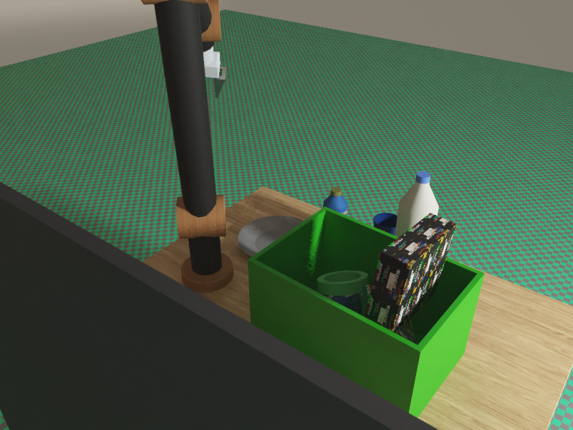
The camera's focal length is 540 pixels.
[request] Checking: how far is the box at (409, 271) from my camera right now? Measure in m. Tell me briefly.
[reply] The box at (409, 271) has a depth from the camera of 0.87 m.
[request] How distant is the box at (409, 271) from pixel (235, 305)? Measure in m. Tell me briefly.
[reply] The actual distance between pixel (235, 305) and the box at (409, 271) is close to 0.53 m.
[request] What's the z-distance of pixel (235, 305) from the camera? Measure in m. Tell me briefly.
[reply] Seen from the camera, pixel (235, 305) lies at a depth of 1.28 m.
